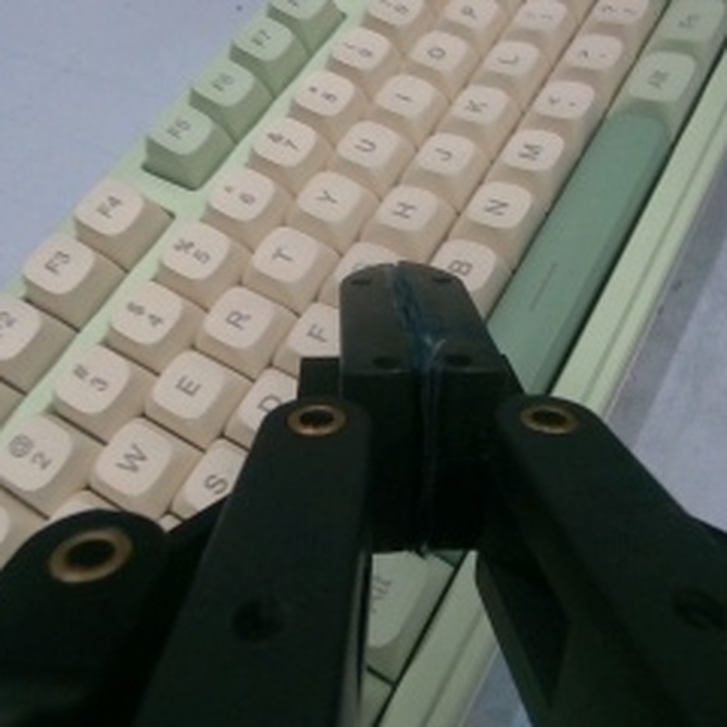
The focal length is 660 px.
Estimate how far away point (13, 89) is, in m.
0.26
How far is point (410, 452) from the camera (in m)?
0.09
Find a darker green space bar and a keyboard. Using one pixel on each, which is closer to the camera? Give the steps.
Darker green space bar: pixel (546, 304), depth ~ 13.9 cm
Keyboard: pixel (480, 137), depth ~ 16.5 cm
Depths: 13.9 < 16.5
Closer to the camera: darker green space bar
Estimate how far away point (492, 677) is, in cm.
13.0
